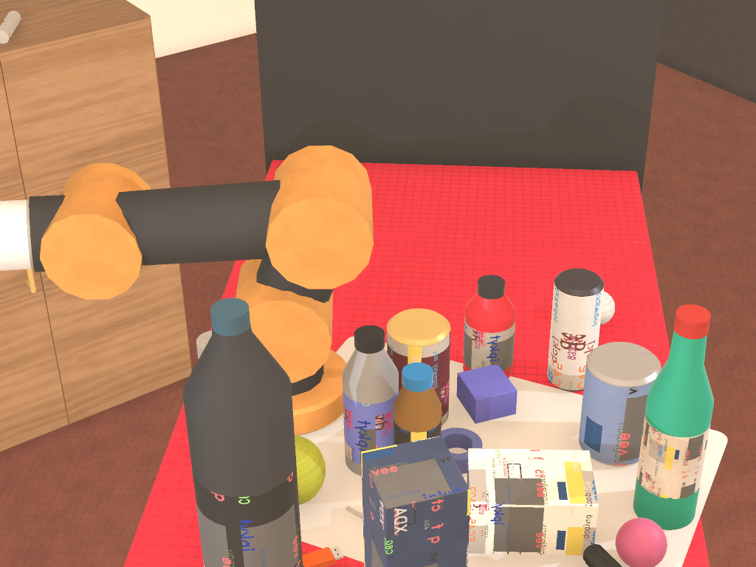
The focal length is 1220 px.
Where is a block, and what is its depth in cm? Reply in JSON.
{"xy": [486, 393], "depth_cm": 131.0}
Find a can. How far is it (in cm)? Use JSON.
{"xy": [616, 401], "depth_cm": 121.0}
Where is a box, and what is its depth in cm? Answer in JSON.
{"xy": [531, 501], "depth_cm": 112.3}
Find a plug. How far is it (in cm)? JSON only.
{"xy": [322, 557], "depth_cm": 114.3}
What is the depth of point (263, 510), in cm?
101.4
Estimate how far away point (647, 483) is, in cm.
116.4
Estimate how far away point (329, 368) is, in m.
1.348
